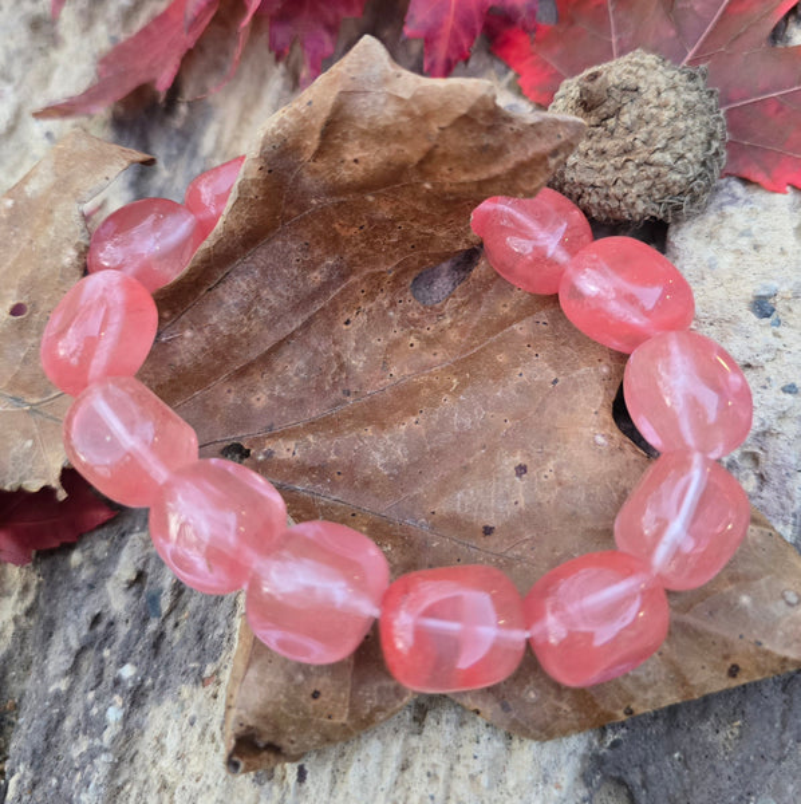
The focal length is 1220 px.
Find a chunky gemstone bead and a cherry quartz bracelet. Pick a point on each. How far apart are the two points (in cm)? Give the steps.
Chunky gemstone bead: pixel (452, 629), depth ≈ 12.6 cm
Cherry quartz bracelet: pixel (342, 562), depth ≈ 13.0 cm
Offset across the image ≈ 1.3 cm
Depth offset = 13.0 − 12.6 = 0.4 cm
Distance = √(offset across the image² + depth offset²) = √(1.3² + 0.4²) = 1.4 cm
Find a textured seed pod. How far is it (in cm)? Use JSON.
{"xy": [642, 140], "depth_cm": 14.5}
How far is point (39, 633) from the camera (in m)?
0.151
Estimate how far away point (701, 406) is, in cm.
13.4
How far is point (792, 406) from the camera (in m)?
0.143
